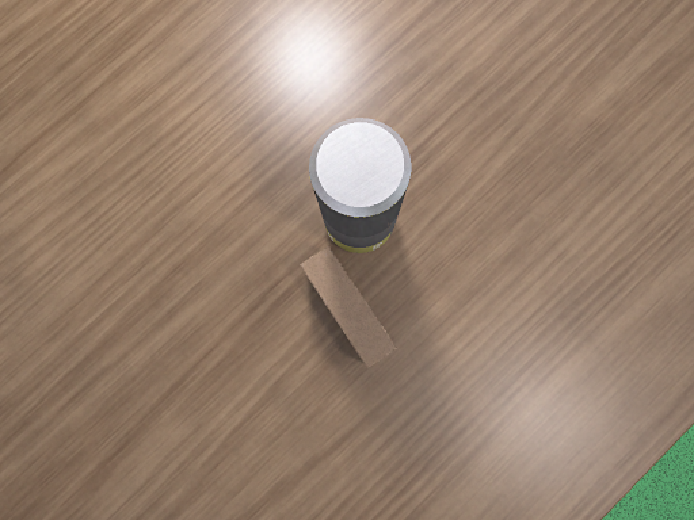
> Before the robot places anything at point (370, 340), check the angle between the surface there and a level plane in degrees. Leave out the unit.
0
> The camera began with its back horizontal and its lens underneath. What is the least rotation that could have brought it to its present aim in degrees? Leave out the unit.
8
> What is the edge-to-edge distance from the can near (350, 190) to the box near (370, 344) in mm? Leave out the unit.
8
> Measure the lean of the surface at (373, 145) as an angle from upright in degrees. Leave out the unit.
90
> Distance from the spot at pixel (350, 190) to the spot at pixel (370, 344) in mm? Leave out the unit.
118
